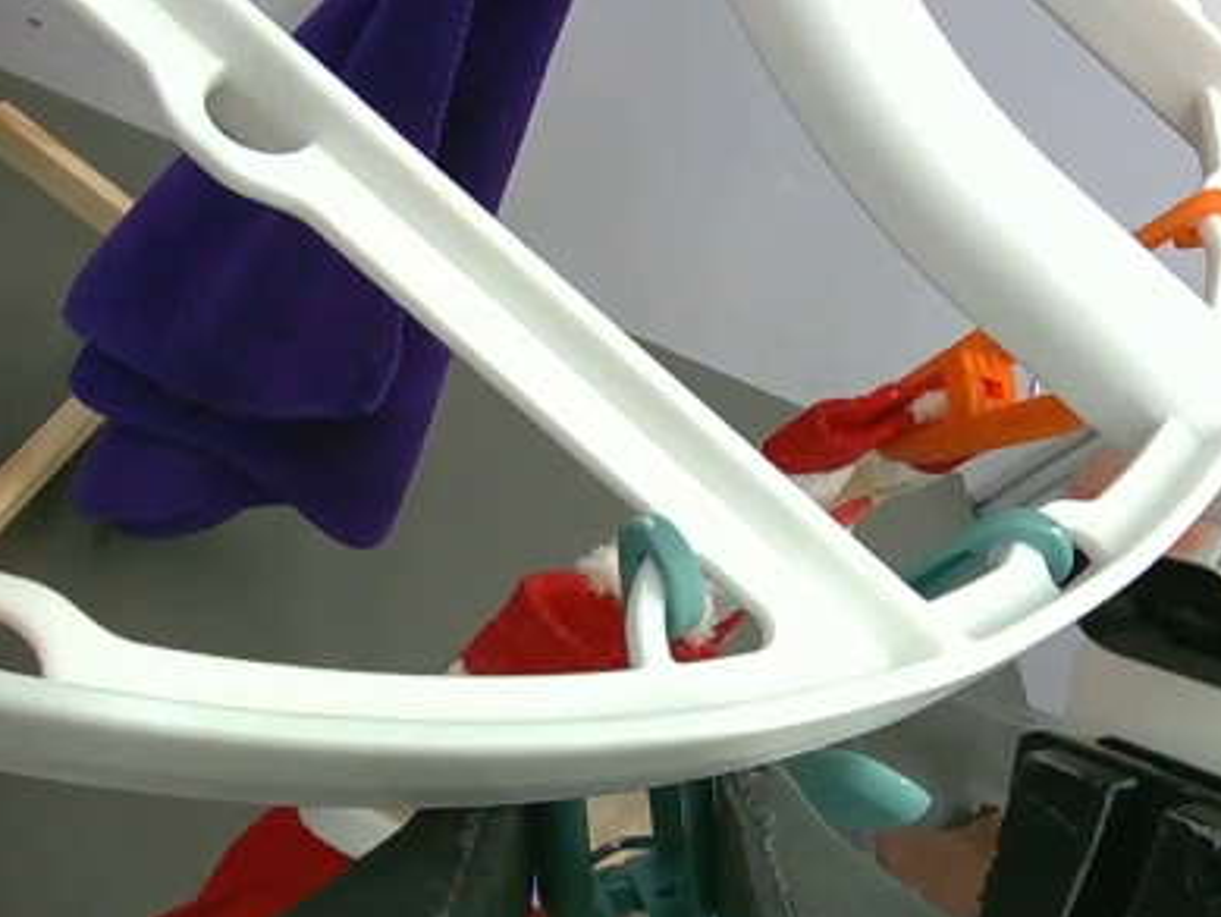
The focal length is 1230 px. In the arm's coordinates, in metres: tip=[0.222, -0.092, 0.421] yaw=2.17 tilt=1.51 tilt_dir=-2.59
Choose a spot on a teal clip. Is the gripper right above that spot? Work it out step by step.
Teal clip: at (1015, 529)
Where the gripper would land: (623, 759)
Gap right in the picture ≈ 0.026 m
Gap up in the picture ≈ 0.020 m
Picture right, in the arm's axes = (cos(yaw), sin(yaw)) = (cos(2.17), sin(2.17)) = (-0.564, 0.826)
Picture up, in the arm's axes = (-sin(yaw), cos(yaw)) = (-0.826, -0.564)
Move = gap right × picture right + gap up × picture up = 0.026 × (-0.564, 0.826) + 0.020 × (-0.826, -0.564) = (-0.031, 0.010) m
Target = tip + move = (0.222, -0.092) + (-0.031, 0.010) = (0.191, -0.082) m
Length of the move = √((-0.031)² + 0.010²) = 0.033 m
Lined up (within 0.02 m)? 0.033 ≥ 0.02, so no
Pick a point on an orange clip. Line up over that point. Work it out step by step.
Orange clip: at (987, 419)
Where the gripper would land: (623, 759)
Gap right in the picture ≈ 0.065 m
Gap up in the picture ≈ 0.079 m
Picture right, in the arm's axes = (cos(yaw), sin(yaw)) = (cos(2.17), sin(2.17)) = (-0.564, 0.826)
Picture up, in the arm's axes = (-sin(yaw), cos(yaw)) = (-0.826, -0.564)
Move = gap right × picture right + gap up × picture up = 0.065 × (-0.564, 0.826) + 0.079 × (-0.826, -0.564) = (-0.102, 0.009) m
Target = tip + move = (0.222, -0.092) + (-0.102, 0.009) = (0.120, -0.083) m
Length of the move = √((-0.102)² + 0.009²) = 0.102 m
Lined up to begin with (within 0.02 m)? 0.102 ≥ 0.02, so no
